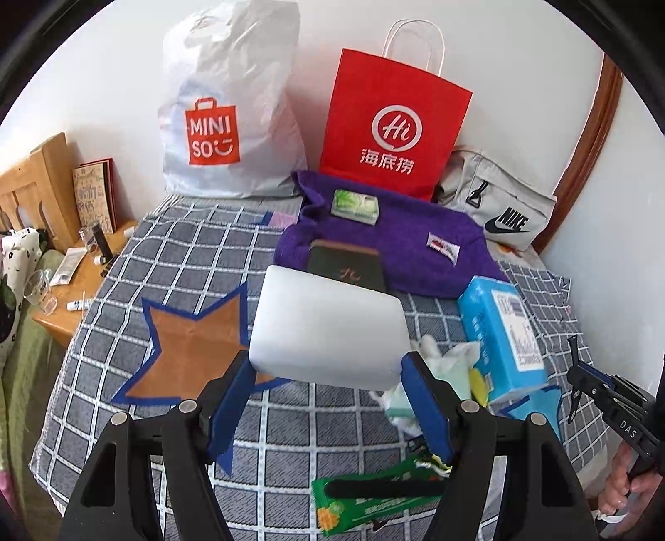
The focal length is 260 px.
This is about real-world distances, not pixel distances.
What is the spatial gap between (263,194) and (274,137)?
10.6cm

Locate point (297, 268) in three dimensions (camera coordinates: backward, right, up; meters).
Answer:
(-0.291, -0.036, 0.023)

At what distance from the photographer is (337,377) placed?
109 mm

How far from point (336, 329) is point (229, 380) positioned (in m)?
0.05

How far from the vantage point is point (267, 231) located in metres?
0.35

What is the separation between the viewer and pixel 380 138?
0.37 m

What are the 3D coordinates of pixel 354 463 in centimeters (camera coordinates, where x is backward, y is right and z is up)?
(-18.4, 2.3, -15.2)

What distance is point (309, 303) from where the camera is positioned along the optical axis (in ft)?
0.38

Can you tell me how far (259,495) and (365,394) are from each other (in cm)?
13.8

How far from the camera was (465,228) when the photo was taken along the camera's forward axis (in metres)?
0.44

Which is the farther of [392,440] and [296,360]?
[392,440]

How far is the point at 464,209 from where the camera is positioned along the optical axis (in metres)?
0.45

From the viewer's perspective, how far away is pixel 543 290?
42.6 centimetres

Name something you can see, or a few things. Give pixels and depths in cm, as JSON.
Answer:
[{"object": "red bag", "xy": [395, 125], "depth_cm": 34.5}, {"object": "white bag", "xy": [233, 104], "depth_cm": 24.4}]

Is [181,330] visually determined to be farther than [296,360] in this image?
Yes

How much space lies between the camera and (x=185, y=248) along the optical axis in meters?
0.30

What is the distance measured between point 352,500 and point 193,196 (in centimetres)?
46.8

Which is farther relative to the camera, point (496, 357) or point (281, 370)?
point (496, 357)
